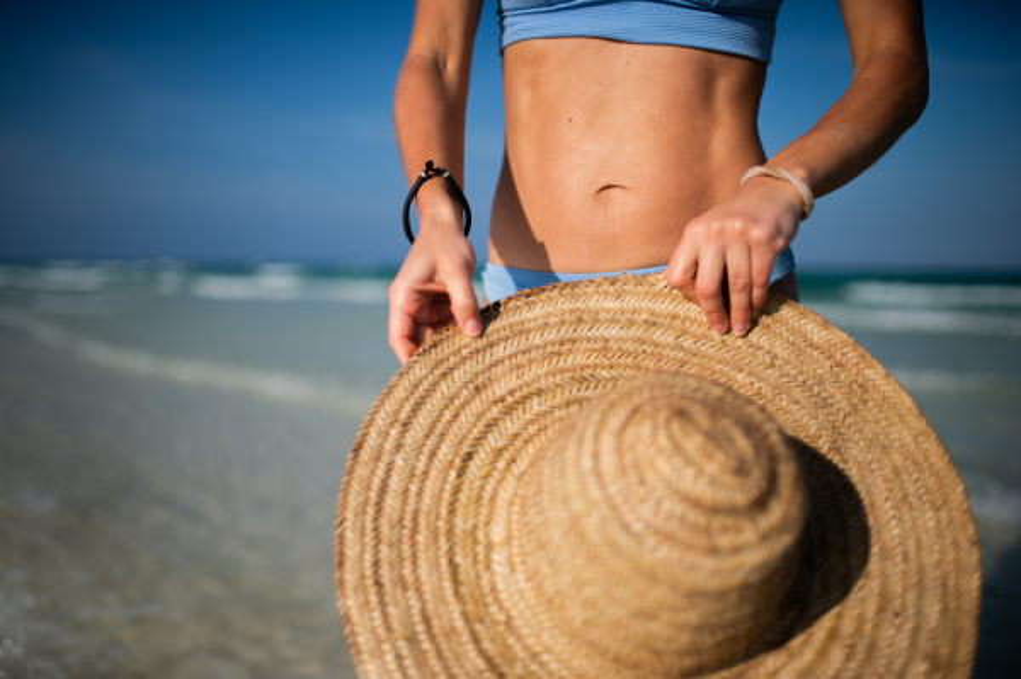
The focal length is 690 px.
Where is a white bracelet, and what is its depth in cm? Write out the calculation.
Position in the image: (790, 179)
Opposite edges: (752, 167), (814, 203)
Span in the image = √((814 - 752)² + (203 - 167)²) = 72 px
True span ≈ 5.7 cm
Depth = focal length · true span / span in the image = 690 · 5.7 / 72 = 54.6 cm
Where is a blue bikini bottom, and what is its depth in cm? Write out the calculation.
Position in the image: (530, 278)
Opposite edges: (482, 281), (792, 264)
Span in the image = √((792 - 482)² + (281 - 264)²) = 310 px
True span ≈ 33.5 cm
Depth = focal length · true span / span in the image = 690 · 33.5 / 310 = 74.6 cm
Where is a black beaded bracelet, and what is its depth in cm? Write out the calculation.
Position in the image: (416, 191)
Opposite edges: (404, 220), (456, 182)
Span in the image = √((456 - 404)² + (220 - 182)²) = 64 px
True span ≈ 6.1 cm
Depth = focal length · true span / span in the image = 690 · 6.1 / 64 = 65.8 cm
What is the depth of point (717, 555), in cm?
44.6
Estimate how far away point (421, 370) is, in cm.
59.1
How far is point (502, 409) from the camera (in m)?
0.582
